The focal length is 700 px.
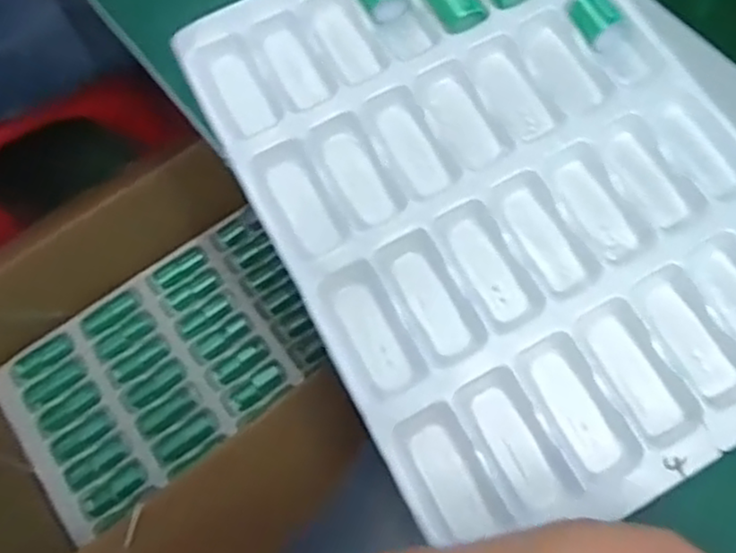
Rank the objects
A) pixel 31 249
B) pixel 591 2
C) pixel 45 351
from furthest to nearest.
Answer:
pixel 45 351, pixel 31 249, pixel 591 2

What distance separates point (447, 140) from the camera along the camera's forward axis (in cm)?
50.2

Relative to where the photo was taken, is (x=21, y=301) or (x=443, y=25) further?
(x=21, y=301)

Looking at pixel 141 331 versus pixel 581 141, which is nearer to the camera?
pixel 581 141

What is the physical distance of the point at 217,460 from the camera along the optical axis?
80.4 cm

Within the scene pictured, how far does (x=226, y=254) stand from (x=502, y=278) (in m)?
0.674

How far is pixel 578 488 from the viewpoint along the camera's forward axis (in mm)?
410

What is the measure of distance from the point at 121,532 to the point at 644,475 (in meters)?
0.595

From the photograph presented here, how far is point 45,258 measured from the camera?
99.0cm

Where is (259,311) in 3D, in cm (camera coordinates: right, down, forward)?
(-15.1, 4.8, 104.5)

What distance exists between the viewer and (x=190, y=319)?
1.046m

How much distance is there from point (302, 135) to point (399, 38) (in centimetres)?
11.4

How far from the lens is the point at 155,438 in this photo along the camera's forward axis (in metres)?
1.008

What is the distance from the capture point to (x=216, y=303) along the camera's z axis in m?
1.047

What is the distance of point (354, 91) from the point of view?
1.679ft

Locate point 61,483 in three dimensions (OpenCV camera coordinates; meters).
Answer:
(-0.392, 0.267, 1.004)

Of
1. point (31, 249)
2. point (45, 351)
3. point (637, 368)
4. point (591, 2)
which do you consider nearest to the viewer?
point (637, 368)

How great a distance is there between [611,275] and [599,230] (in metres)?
0.044

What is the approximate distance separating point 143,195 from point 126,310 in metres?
0.180

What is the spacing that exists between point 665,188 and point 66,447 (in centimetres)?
86.9

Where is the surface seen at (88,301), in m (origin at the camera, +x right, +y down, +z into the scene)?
(-0.393, 0.032, 1.079)

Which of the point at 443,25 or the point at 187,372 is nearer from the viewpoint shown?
the point at 443,25

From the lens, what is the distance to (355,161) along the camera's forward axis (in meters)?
0.510
